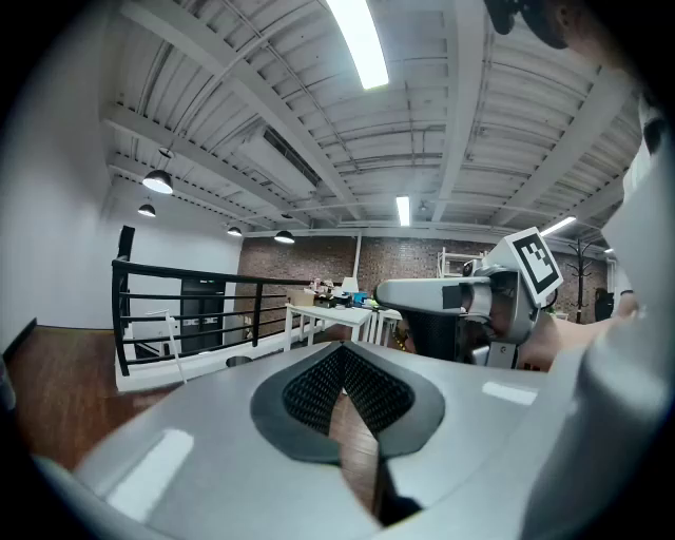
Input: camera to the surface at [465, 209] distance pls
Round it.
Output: Around 10 feet
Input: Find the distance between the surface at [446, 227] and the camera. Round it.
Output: Around 12 feet
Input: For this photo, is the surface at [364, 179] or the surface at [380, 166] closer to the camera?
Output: The surface at [380, 166]
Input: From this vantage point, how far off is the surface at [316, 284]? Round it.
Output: Around 8 feet
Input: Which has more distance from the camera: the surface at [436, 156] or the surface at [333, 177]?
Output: The surface at [333, 177]
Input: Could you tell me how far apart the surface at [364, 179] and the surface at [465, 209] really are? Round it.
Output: Around 8 feet
